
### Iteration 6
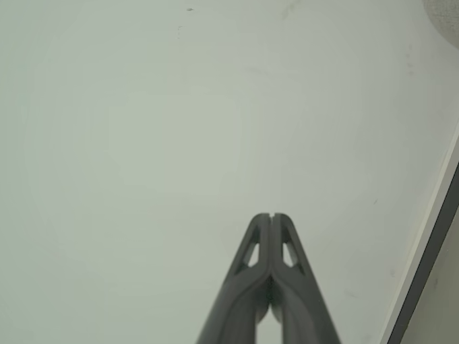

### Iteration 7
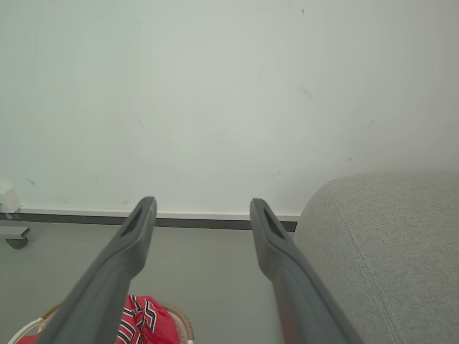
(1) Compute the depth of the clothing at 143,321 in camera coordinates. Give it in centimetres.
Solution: ~37.6 centimeters.
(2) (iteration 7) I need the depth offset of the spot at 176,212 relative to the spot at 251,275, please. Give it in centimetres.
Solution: ~15.1 centimeters.
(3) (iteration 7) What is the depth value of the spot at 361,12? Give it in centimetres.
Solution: ~50.5 centimeters.

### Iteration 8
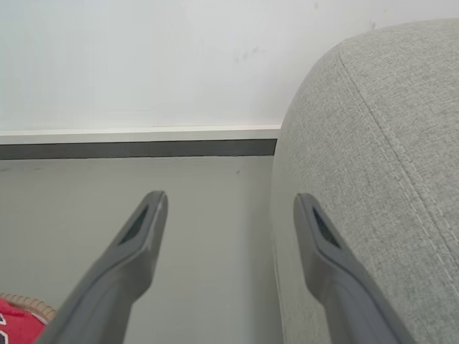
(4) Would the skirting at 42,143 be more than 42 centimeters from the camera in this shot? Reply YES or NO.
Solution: YES.

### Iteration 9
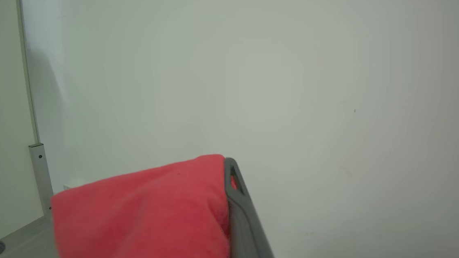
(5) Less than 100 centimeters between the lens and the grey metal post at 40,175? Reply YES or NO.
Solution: YES.
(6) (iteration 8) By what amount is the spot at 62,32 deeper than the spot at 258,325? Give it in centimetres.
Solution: ~8.3 centimeters.
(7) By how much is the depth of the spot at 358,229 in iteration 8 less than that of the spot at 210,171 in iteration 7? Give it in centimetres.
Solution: 54.4 centimeters.
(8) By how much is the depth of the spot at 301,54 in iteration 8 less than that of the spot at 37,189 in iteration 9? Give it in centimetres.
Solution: 15.3 centimeters.
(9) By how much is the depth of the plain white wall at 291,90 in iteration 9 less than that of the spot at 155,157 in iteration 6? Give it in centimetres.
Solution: 12.8 centimeters.
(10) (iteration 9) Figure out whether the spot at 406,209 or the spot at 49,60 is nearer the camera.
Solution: The spot at 406,209.
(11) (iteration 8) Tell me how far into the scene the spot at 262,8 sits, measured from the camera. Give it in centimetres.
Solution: ~47.4 centimeters.
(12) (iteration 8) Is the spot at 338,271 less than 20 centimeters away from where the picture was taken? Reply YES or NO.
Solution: YES.
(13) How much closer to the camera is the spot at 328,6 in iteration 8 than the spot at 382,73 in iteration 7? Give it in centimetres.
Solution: 8.3 centimeters.
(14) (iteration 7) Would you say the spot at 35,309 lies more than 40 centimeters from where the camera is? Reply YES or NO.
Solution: YES.
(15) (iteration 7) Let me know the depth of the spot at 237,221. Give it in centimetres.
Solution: ~77.9 centimeters.
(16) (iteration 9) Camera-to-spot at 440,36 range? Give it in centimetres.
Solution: ~42.4 centimeters.
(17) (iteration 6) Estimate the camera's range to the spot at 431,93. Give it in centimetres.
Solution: ~58.7 centimeters.
